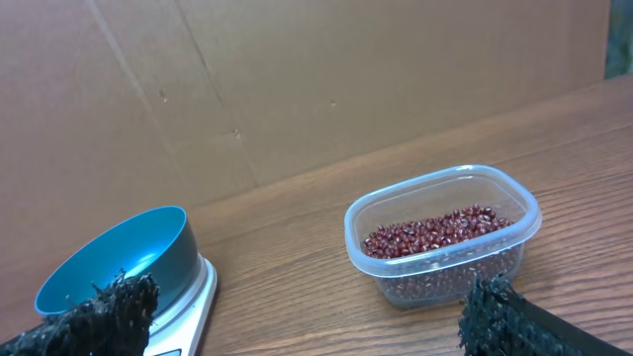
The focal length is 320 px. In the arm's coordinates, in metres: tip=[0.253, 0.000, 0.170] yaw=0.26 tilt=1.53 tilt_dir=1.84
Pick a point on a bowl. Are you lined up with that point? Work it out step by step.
Bowl: at (425, 278)
Spot straight below the gripper: below the picture
Offset right in the picture ≈ 0.048 m
Offset up in the picture ≈ 0.126 m
Picture right, in the arm's axes = (cos(yaw), sin(yaw)) = (cos(0.26), sin(0.26)) = (0.966, 0.257)
Picture up, in the arm's axes = (-sin(yaw), cos(yaw)) = (-0.257, 0.966)
Move = offset right × picture right + offset up × picture up = 0.048 × (0.966, 0.257) + 0.126 × (-0.257, 0.966) = (0.014, 0.134) m
Target = tip + move = (0.253, 0.000) + (0.014, 0.134) = (0.267, 0.134) m
Length of the move = √(0.014² + 0.134²) = 0.135 m
Lined up (within 0.02 m)? 0.135 ≥ 0.02, so no
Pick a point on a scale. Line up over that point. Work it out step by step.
Scale: at (176, 327)
Spot straight below the gripper: below the picture
Offset right in the picture ≈ -0.212 m
Offset up in the picture ≈ 0.162 m
Picture right, in the arm's axes = (cos(yaw), sin(yaw)) = (cos(0.26), sin(0.26)) = (0.966, 0.257)
Picture up, in the arm's axes = (-sin(yaw), cos(yaw)) = (-0.257, 0.966)
Move = offset right × picture right + offset up × picture up = -0.212 × (0.966, 0.257) + 0.162 × (-0.257, 0.966) = (-0.246, 0.102) m
Target = tip + move = (0.253, 0.000) + (-0.246, 0.102) = (0.007, 0.102) m
Length of the move = √((-0.246)² + 0.102²) = 0.266 m
Lined up to begin with (within 0.02 m)? 0.266 ≥ 0.02, so no
